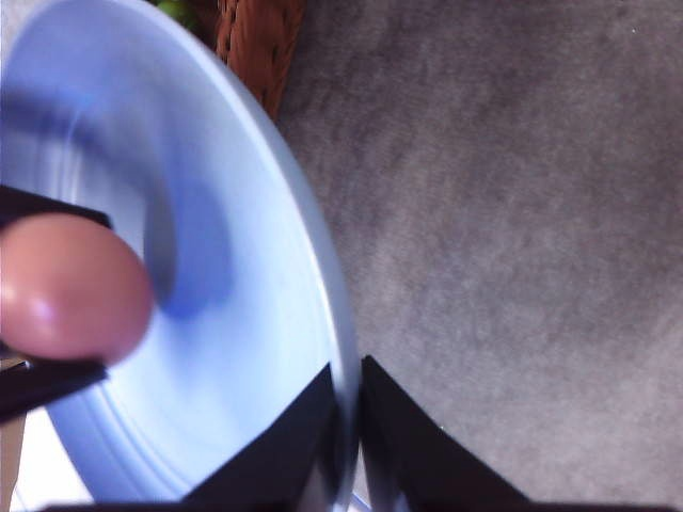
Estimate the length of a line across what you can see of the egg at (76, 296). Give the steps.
Real size ≈ 4.7 cm
Edge pixels: (76, 217), (76, 358)
Size in the image = 358 - 217 = 141 px
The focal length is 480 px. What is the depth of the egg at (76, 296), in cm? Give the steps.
Depth = focal length · real size / size in the image = 480 · 4.7 / 141 = 16.0 cm
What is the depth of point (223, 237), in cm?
15.9
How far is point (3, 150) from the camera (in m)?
0.187
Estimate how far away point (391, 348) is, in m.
0.246
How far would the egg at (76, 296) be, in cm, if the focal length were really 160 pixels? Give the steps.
Depth = focal length · real size / size in the image = 160 · 4.7 / 141 = 5.3 cm
